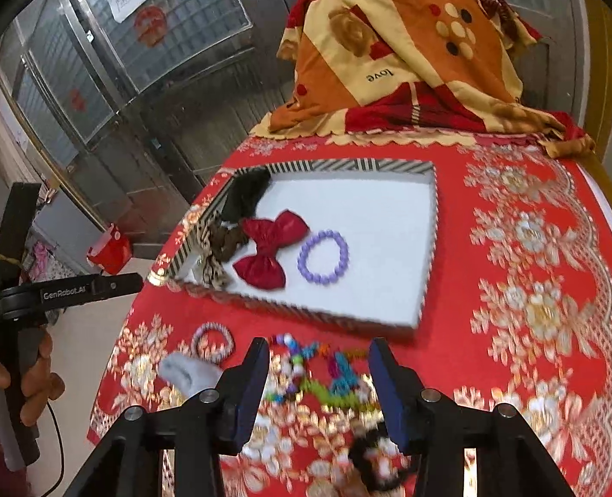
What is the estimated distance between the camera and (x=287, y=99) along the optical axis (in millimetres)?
769

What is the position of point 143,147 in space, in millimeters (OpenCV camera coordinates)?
(-769, -502, 1023)

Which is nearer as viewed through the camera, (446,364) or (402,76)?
(446,364)

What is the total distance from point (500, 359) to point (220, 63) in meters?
1.009

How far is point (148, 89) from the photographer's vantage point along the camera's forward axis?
0.825 m

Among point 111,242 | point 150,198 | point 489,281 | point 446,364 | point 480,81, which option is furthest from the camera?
point 111,242

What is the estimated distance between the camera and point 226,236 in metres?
0.357

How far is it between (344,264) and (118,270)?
8.328 ft

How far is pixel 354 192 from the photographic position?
1.192 ft

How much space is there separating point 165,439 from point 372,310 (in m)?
0.220

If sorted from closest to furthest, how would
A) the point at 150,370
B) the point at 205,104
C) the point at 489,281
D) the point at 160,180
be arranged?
the point at 489,281
the point at 150,370
the point at 205,104
the point at 160,180

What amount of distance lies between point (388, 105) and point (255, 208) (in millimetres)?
345

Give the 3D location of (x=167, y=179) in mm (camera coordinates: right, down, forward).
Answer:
(-699, -365, 1181)

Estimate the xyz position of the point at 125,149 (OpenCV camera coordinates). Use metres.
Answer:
(-0.941, -0.546, 1.087)

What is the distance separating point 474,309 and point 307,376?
17.4 centimetres

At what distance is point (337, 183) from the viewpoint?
1.266ft

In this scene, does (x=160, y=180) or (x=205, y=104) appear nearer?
(x=205, y=104)

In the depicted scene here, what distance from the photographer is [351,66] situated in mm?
481

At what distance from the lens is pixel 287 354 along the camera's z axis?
238 millimetres

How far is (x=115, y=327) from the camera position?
160.4cm

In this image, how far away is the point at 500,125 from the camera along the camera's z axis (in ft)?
1.167

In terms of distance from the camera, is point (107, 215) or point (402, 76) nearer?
point (402, 76)

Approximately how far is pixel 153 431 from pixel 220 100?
40.30 inches
